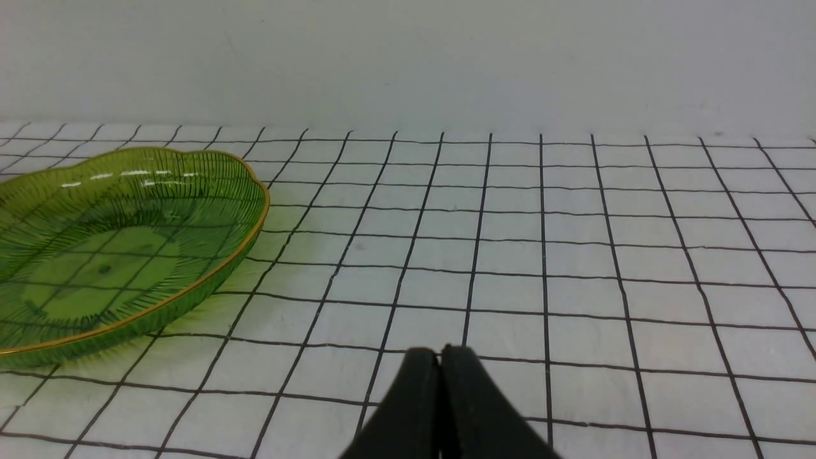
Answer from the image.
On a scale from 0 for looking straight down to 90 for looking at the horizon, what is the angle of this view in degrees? 56
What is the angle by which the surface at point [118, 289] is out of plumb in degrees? 90
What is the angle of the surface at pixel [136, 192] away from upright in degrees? 49
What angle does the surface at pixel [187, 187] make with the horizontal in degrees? 53
